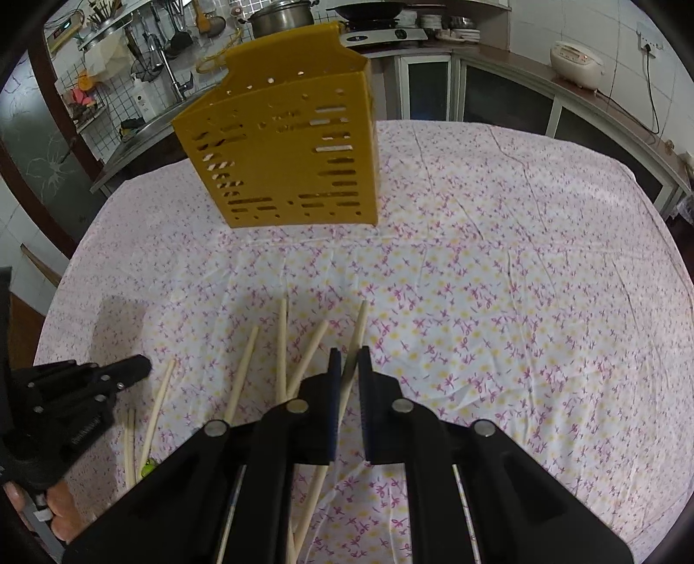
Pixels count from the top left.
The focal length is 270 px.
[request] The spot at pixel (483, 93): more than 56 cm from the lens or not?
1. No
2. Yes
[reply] 2
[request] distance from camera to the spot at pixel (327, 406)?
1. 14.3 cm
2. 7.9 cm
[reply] 2
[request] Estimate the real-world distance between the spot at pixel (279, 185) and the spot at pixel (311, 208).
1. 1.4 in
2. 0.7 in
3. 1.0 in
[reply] 1
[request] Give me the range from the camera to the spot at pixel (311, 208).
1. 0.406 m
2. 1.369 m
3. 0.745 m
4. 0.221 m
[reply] 4
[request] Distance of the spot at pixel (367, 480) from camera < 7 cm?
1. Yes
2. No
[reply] 2
